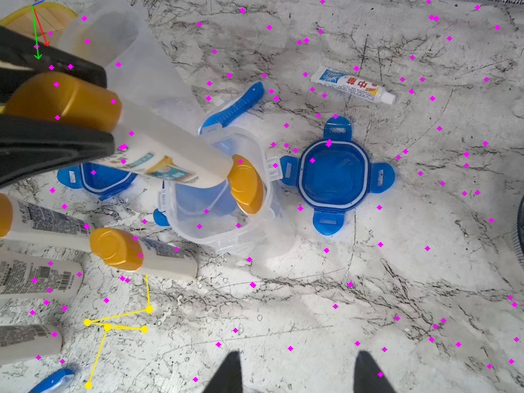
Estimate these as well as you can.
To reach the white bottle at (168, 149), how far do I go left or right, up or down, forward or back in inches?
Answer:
Left 3 inches, then up 2 inches, then forward 3 inches.
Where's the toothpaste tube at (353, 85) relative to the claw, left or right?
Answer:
Right.
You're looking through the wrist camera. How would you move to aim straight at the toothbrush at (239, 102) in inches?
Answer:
Left 3 inches, then up 1 inch.
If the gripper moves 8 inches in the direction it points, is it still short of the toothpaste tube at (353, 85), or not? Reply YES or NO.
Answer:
YES.
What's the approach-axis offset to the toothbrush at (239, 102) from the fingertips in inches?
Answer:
Approximately 13 inches.
